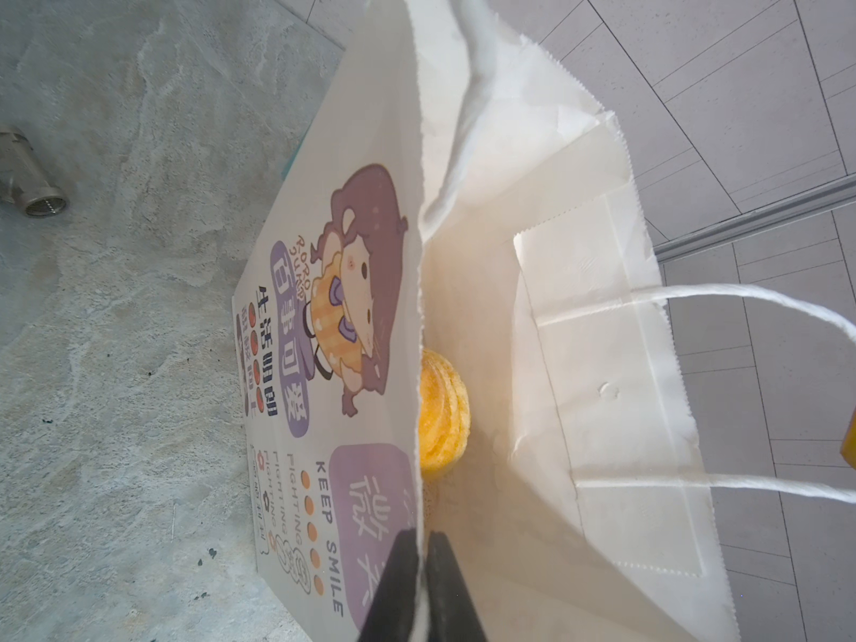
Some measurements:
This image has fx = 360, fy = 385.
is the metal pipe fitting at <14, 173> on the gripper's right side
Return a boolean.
false
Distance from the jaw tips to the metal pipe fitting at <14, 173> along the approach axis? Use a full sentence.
The approach-axis offset between the TCP and the metal pipe fitting at <14, 173> is 18.5 cm.
